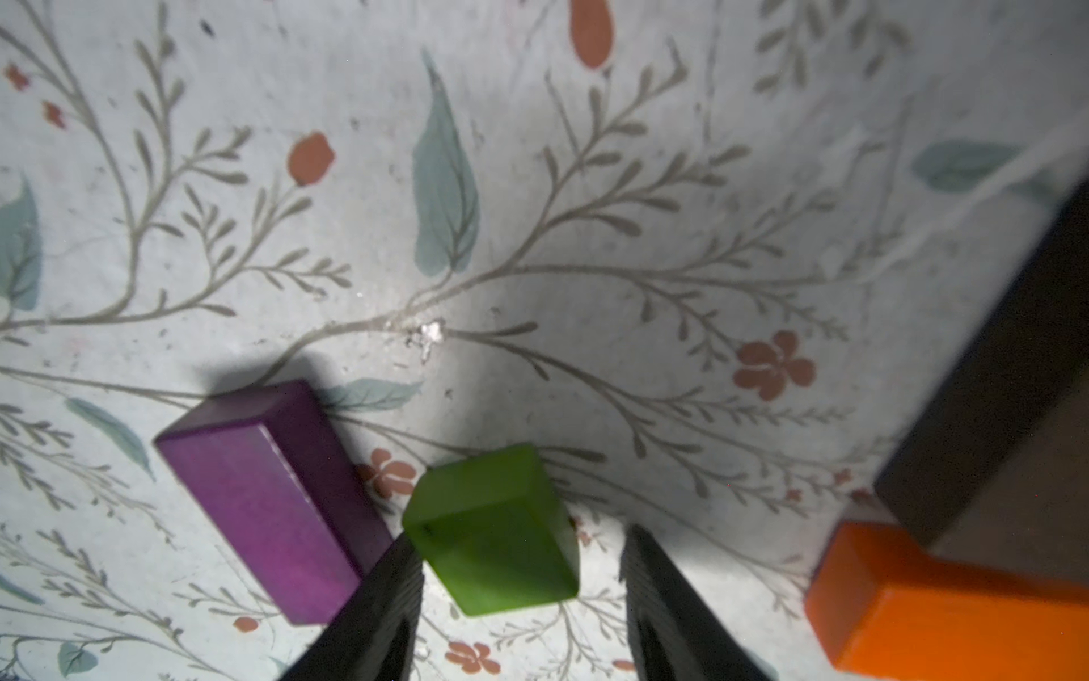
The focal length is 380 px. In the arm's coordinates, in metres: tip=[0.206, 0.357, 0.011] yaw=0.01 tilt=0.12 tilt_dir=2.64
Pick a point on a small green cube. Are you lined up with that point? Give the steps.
Small green cube: at (493, 528)
Going straight down, the gripper lands at: (530, 552)
Offset right in the picture ≈ -0.007 m
Offset up in the picture ≈ 0.018 m
Picture right, in the arm's axes = (cos(yaw), sin(yaw)) = (cos(0.01), sin(0.01)) = (1.000, 0.010)
Picture up, in the arm's axes = (-sin(yaw), cos(yaw)) = (-0.010, 1.000)
Move = offset right × picture right + offset up × picture up = -0.007 × (1.000, 0.010) + 0.018 × (-0.010, 1.000) = (-0.007, 0.018) m
Target = tip + move = (0.206, 0.357) + (-0.007, 0.018) = (0.199, 0.375) m
Distance to move = √((-0.007)² + 0.018²) = 0.019 m
Lined up (within 0.02 m)? 0.019 < 0.02, so yes
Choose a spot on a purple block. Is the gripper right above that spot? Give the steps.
Purple block: at (267, 501)
Going straight down, the gripper lands at: (530, 552)
Offset right in the picture ≈ -0.055 m
Offset up in the picture ≈ 0.022 m
Picture right, in the arm's axes = (cos(yaw), sin(yaw)) = (cos(0.01), sin(0.01)) = (1.000, 0.010)
Picture up, in the arm's axes = (-sin(yaw), cos(yaw)) = (-0.010, 1.000)
Move = offset right × picture right + offset up × picture up = -0.055 × (1.000, 0.010) + 0.022 × (-0.010, 1.000) = (-0.055, 0.021) m
Target = tip + move = (0.206, 0.357) + (-0.055, 0.021) = (0.151, 0.378) m
Distance to move = √((-0.055)² + 0.021²) = 0.059 m
Lined up (within 0.02 m)? 0.059 ≥ 0.02, so no
